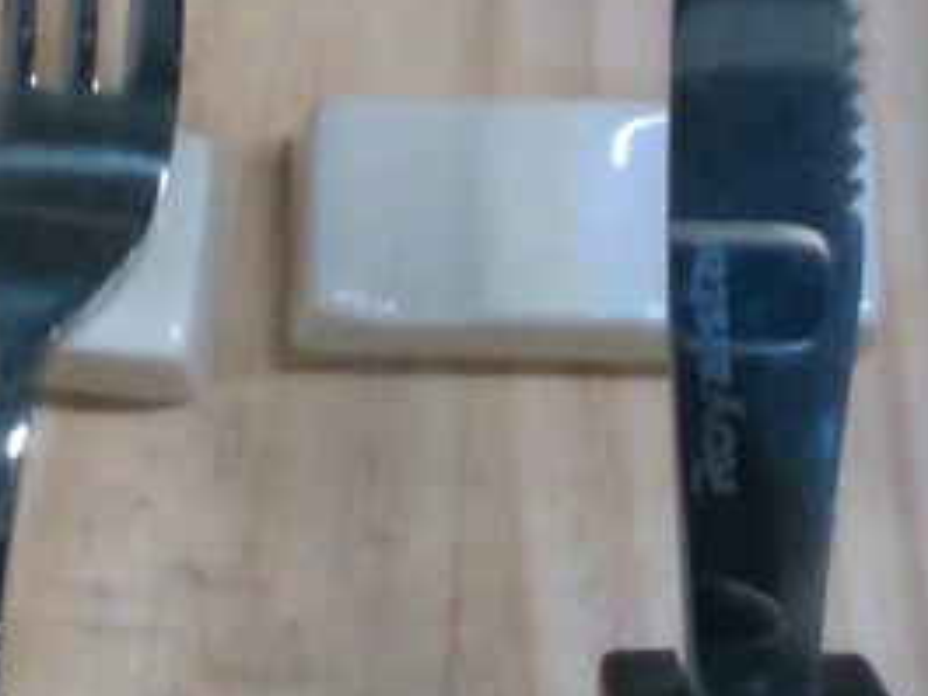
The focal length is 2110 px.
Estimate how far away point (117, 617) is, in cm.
27.2
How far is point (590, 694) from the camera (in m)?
0.273
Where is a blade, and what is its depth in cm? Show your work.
Pixel: (761, 253)
Opposite edges: (670, 166), (856, 166)
Span in the image = 856 - 670 = 186 px
Actual span: about 1.4 cm
Depth = focal length * actual span / span in the image = 2110 * 1.4 / 186 = 15.9 cm
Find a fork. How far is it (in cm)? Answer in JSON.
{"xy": [40, 176], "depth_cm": 26.5}
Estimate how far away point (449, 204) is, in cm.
27.5
